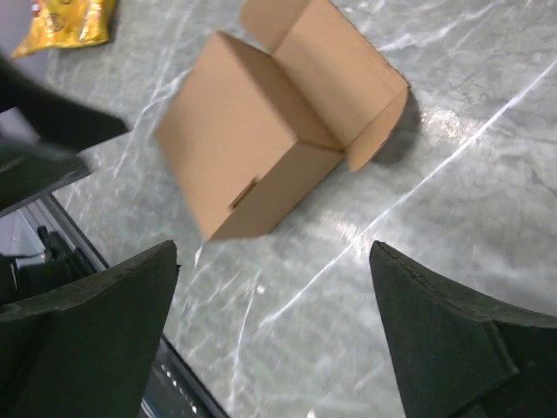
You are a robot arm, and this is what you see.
(1) In this photo, does the spot at (357, 321) lie less than 20 centimetres from the point the shot was taken from? (yes/no)
Solution: No.
(2) What is the distance between the camera and the spot at (209, 43), in cm? Answer in a sentence.
Solution: Measured from the camera, the spot at (209, 43) is 23.7 centimetres away.
(3) Distance of the spot at (309, 44) from the lens, in cm? Answer in a sentence.
Solution: The spot at (309, 44) has a depth from the camera of 25.9 centimetres.
(4) how far away is the spot at (33, 293) from the camera in this shot
Use cm. Answer in a sentence.
Solution: In camera coordinates, the spot at (33, 293) has a depth of 46.7 centimetres.
(5) So how far away from us is the spot at (433, 206) in this picture, in cm? Answer in a sentence.
Solution: The camera sees the spot at (433, 206) at a depth of 20.7 centimetres.
(6) Can you tell me whether the spot at (162, 401) or the spot at (281, 189) is closer to the camera? Answer in a sentence.
Solution: For the spot at (162, 401) versus the spot at (281, 189), closer to the camera is the spot at (281, 189).
